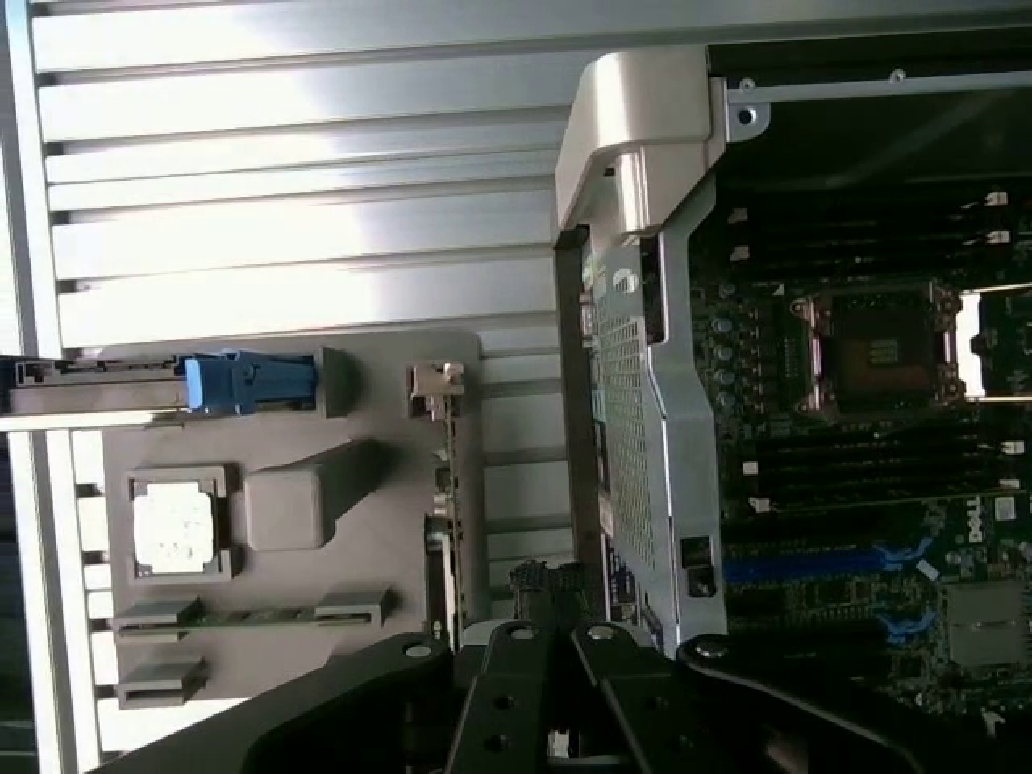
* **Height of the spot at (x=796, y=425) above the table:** 1.5 centimetres
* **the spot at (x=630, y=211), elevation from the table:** 15.8 centimetres
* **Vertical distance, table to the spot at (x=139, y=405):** 15.4 centimetres
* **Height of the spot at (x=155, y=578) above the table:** 1.9 centimetres
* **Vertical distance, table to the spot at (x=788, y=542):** 1.6 centimetres
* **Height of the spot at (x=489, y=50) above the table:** 0.0 centimetres
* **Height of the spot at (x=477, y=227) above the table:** 0.0 centimetres
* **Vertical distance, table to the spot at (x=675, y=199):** 16.3 centimetres
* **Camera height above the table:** 36.9 centimetres
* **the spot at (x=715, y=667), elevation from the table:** 27.3 centimetres
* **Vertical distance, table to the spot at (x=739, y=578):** 1.6 centimetres
